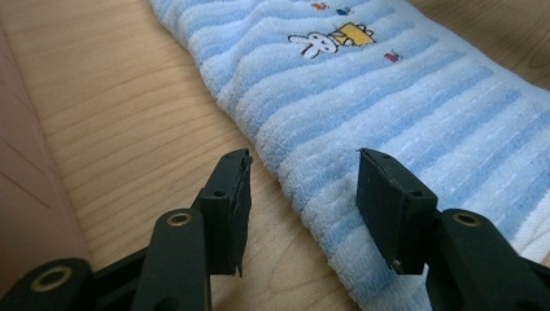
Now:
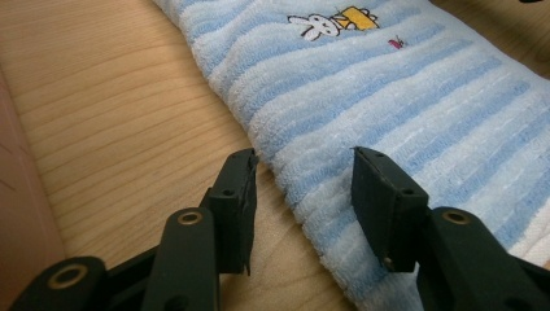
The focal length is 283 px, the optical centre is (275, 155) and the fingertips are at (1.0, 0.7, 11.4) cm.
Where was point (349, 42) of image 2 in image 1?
[347, 57]
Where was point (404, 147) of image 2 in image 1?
[401, 156]
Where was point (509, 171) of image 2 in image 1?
[500, 177]
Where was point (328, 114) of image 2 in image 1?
[329, 123]
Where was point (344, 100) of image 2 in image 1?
[343, 112]
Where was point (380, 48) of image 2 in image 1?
[376, 62]
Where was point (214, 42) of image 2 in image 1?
[222, 64]
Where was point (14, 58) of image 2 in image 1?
[40, 85]
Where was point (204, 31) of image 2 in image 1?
[211, 54]
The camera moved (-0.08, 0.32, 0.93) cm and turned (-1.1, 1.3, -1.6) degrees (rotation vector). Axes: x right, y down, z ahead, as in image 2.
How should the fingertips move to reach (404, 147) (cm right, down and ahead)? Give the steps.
Match in image 1: (401, 156)
Lens distortion: small, but the parallax is too slight for a reliable depth
Depth ~ 10.5 cm
Right of the camera = (x - centre x) * depth / focal length = (404 - 275) * 10.5 / 283 = 4.8 cm
Down from the camera = (y - centre y) * depth / focal length = (147 - 155) * 10.5 / 283 = -0.3 cm
From the fingertips = (right, down, depth) - fingertips = (4.8, -0.3, 10.5) - (1.0, 0.7, 11.4) = (3.8, -1.0, -0.9) cm
Is that point where the fingertips would close? maybe
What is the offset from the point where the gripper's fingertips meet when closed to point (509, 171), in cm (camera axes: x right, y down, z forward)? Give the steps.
Match in image 1: (500, 177)
Lens distortion: small
Without the rotation = (500, 177) rotated by (1.1, -1.3, 1.6) degrees = (489, 177)
Parallax in x = 489 - 509 = -20 px
Pixels from centre = 489 - 275 = 214 px
Depth = (focal length * move right - pixels from centre * move ahead) / parallax = (283 * (-0.08) - 214 * 0.93) / (-20) = (-22.64 - 199.02) / (-20) = -221.66 / (-20) = 11.1 cm
Right of the camera = (x - centre x) * depth / focal length = (509 - 275) * 11.1 / 283 = 9.2 cm
Down from the camera = (y - centre y) * depth / focal length = (171 - 155) * 11.1 / 283 = 0.6 cm
From the fingertips = (right, down, depth) - fingertips = (9.2, 0.6, 11.1) - (1.0, 0.7, 11.4) = (8.2, -0.1, -0.3) cm
Is that point where the fingertips would close? no
